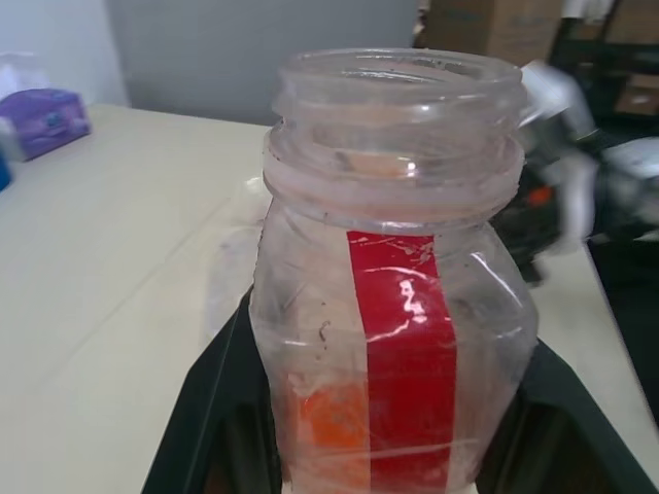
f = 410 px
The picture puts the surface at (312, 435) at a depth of 63 mm.
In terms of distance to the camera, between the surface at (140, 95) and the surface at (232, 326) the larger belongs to the surface at (140, 95).
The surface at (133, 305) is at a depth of 336 mm.
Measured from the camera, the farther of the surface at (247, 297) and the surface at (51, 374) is the surface at (51, 374).
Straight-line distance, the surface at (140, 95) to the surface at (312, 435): 965 mm.
